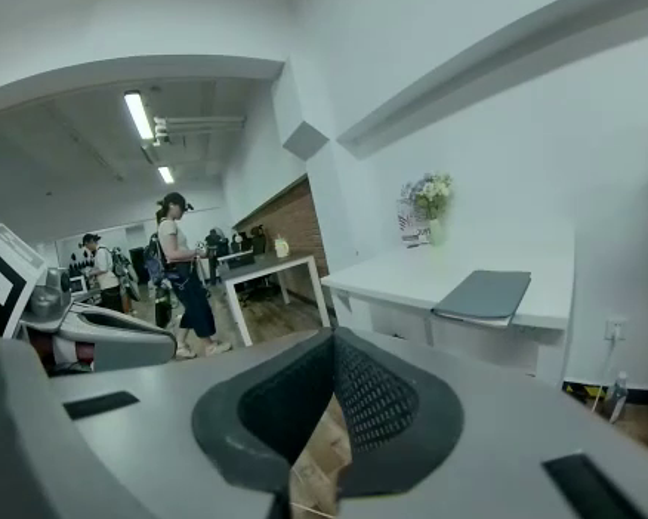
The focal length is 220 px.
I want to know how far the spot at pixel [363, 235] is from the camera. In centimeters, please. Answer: ~137.6 cm.
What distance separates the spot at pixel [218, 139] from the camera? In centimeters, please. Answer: ~392.1 cm.
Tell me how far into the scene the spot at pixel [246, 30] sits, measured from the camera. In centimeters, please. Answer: ~100.6 cm.
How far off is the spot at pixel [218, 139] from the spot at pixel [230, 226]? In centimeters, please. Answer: ~218.1 cm.
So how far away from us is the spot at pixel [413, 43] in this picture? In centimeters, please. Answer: ~61.6 cm.
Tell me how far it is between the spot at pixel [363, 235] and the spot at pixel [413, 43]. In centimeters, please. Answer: ~106.9 cm.
